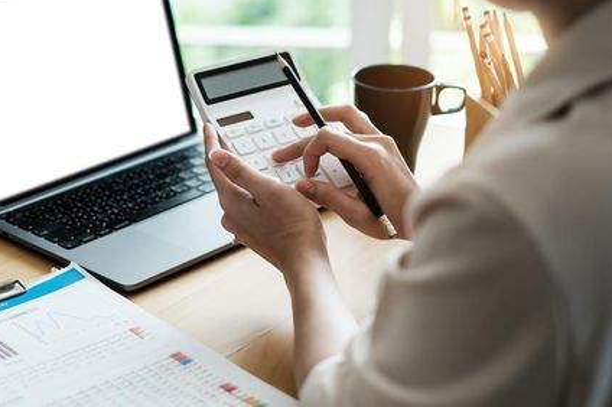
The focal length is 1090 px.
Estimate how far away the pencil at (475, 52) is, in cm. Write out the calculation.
Edges: (466, 6), (489, 98)
True size across the view ≈ 10.9 cm
Apparent size = √((489 − 466)² + (98 − 6)²) = 95 px
Depth = focal length × true size ÷ apparent size = 1090 × 10.9 ÷ 95 = 125.1 cm
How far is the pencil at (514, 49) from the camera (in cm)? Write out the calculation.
Edges: (503, 12), (520, 84)
True size across the view ≈ 8.6 cm
Apparent size = √((520 − 503)² + (84 − 12)²) = 74 px
Depth = focal length × true size ÷ apparent size = 1090 × 8.6 ÷ 74 = 126.7 cm
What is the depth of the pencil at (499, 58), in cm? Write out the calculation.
Edges: (490, 27), (508, 94)
True size across the view ≈ 7.9 cm
Apparent size = √((508 − 490)² + (94 − 27)²) = 69 px
Depth = focal length × true size ÷ apparent size = 1090 × 7.9 ÷ 69 = 124.8 cm
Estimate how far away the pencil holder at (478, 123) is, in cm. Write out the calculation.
Edges: (468, 95), (467, 153)
True size across the view ≈ 6.7 cm
Apparent size = √((468 − 467)² + (153 − 95)²) = 58 px
Depth = focal length × true size ÷ apparent size = 1090 × 6.7 ÷ 58 = 125.9 cm
